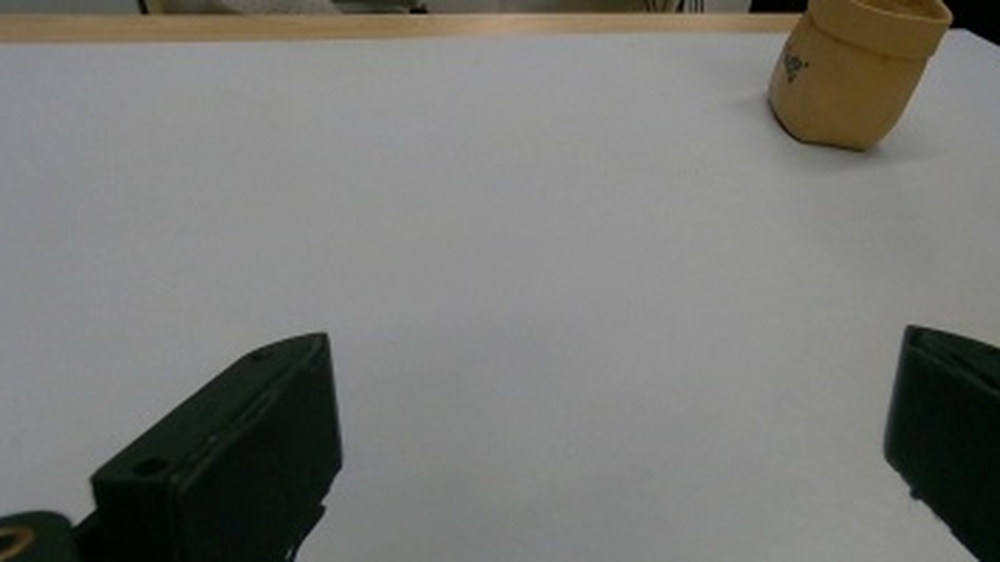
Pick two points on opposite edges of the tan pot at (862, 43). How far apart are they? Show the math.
True size: about 7.1 cm
Edge pixels: (794, 28), (911, 91)
Apparent size = sqrt((911 - 794)^2 + (91 - 28)^2) = 133 px
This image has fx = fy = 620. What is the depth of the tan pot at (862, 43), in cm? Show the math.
Depth = focal length * true size / apparent size = 620 * 7.1 / 133 = 33.1 cm
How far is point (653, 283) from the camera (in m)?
0.246
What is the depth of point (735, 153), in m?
0.334
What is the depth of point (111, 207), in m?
0.232
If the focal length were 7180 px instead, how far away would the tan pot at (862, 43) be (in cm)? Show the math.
Depth = focal length * true size / apparent size = 7180 * 7.1 / 133 = 383.3 cm
